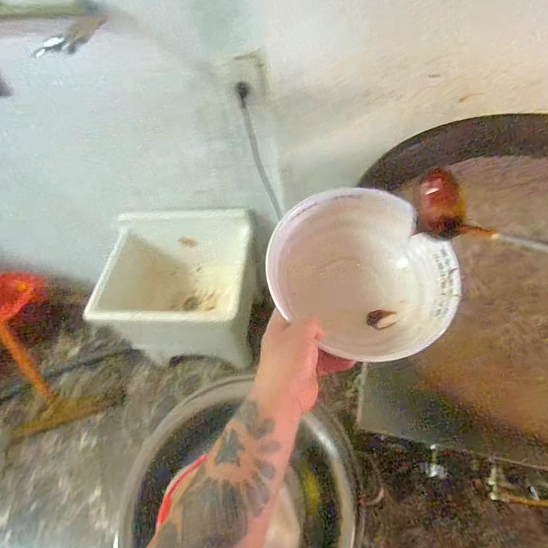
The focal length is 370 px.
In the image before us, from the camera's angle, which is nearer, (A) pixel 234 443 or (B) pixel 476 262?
(A) pixel 234 443

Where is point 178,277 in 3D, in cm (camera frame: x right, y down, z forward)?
(-39.0, 1.3, 153.6)

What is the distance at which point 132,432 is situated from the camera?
152.4 cm

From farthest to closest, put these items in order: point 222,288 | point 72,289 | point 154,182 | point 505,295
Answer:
point 72,289, point 222,288, point 154,182, point 505,295

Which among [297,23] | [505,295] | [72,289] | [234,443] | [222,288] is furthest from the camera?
[72,289]

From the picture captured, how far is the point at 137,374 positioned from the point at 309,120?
4.134 ft

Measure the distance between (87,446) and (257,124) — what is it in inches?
54.10

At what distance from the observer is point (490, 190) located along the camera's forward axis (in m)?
0.754

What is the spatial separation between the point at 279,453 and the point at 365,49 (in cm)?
88.7

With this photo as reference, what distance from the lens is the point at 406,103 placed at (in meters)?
0.904

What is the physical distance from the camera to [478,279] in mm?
654

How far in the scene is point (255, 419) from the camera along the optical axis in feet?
1.038

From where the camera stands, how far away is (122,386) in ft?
5.385

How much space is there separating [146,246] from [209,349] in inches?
20.56

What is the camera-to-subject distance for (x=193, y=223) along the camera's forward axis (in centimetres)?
144.9

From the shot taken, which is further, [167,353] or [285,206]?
[167,353]

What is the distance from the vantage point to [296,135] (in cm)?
103.0

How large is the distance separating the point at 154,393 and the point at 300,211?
1.439 m

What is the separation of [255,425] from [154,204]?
1252 millimetres

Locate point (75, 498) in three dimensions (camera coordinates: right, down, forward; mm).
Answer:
(-714, 810, 1389)

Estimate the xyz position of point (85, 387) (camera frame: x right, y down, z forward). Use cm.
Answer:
(-87.4, 52.7, 177.4)

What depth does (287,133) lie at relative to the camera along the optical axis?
1026 millimetres
